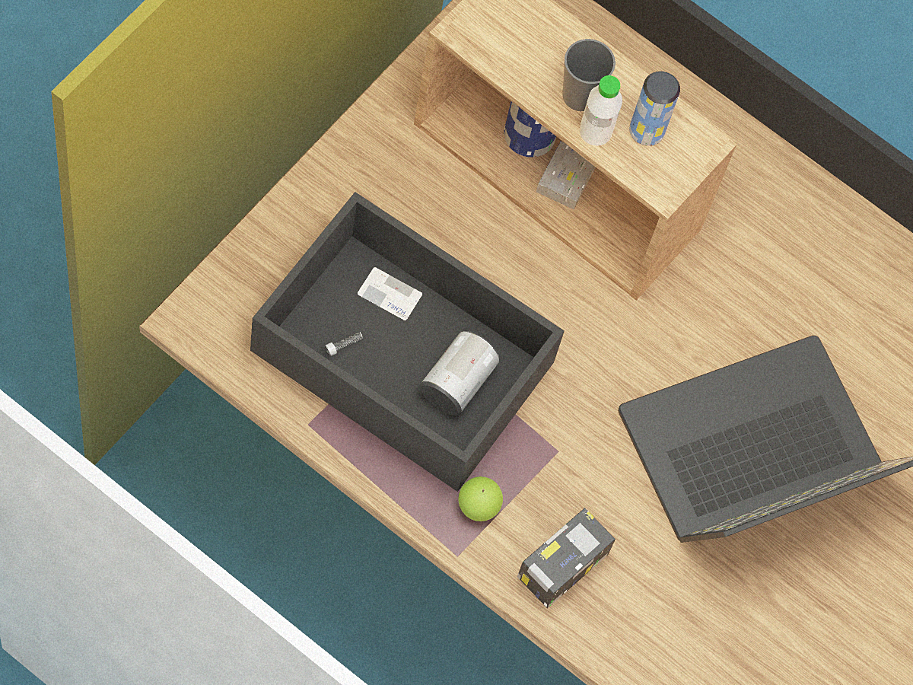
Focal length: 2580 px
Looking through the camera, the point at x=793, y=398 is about 3.9 m away.
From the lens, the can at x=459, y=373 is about 3.8 m away.
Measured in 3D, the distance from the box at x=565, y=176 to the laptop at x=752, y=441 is 0.5 m.
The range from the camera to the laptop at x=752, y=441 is 3.9 m.
